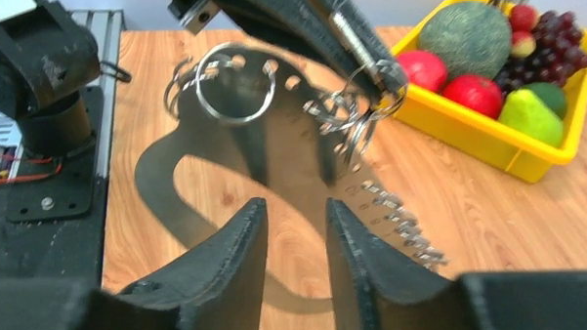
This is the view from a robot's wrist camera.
Input: Is the yellow tray located at (477,134) right of the gripper or left of it?
Output: right
Input: How far is the yellow tray located at (477,134) in front of your fingers, counting only the gripper's forward direction? [inches] Leave out the unit.
Output: 10.1
